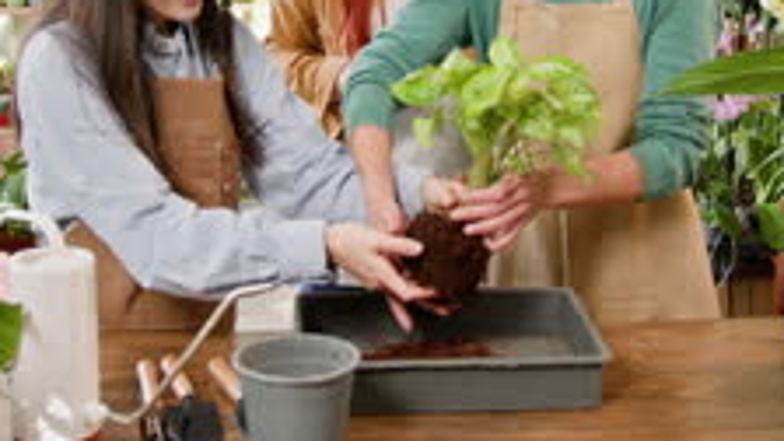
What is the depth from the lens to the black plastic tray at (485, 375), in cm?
150.3
